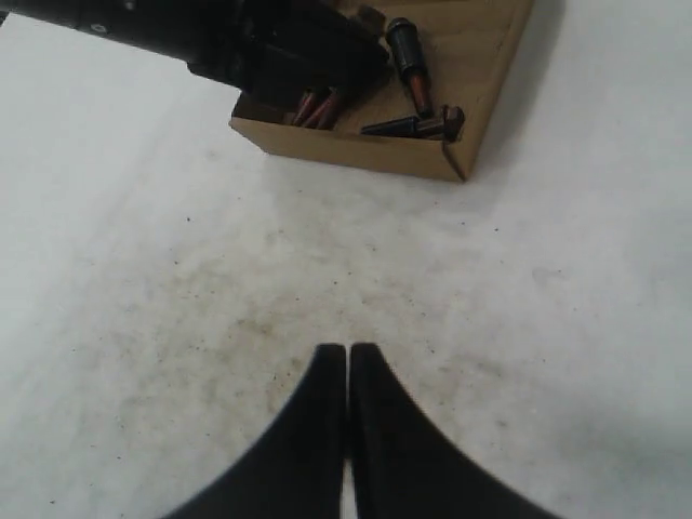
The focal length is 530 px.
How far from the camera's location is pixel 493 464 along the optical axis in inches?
9.11

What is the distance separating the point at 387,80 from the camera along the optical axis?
345 mm

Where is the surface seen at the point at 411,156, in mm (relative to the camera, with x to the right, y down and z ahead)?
(34, -42, 280)

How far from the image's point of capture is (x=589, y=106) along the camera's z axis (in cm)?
27.8

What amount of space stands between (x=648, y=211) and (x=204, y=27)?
0.21 meters

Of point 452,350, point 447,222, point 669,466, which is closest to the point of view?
point 669,466

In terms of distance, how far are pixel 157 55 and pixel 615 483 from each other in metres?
0.46

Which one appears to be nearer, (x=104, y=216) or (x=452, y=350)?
(x=452, y=350)

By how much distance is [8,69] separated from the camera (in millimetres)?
602

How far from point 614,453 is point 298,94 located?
22.2 centimetres

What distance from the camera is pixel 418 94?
318 mm

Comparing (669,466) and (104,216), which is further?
(104,216)

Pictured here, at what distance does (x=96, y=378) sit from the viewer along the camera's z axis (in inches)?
13.88

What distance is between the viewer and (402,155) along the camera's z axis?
0.28 metres

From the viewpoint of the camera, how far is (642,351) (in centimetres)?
22.4

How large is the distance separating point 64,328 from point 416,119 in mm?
291

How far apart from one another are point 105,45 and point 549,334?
1.619 ft

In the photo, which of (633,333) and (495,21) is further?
(495,21)

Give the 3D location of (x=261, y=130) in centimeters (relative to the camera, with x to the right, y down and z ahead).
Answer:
(-5.3, -6.5, 32.8)

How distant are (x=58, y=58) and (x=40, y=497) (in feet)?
1.41

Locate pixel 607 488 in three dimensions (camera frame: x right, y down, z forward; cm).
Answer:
(10.3, 10.0, 21.1)

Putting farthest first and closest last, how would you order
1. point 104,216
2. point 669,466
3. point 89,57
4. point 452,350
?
1. point 89,57
2. point 104,216
3. point 452,350
4. point 669,466

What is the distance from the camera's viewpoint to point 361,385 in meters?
0.10
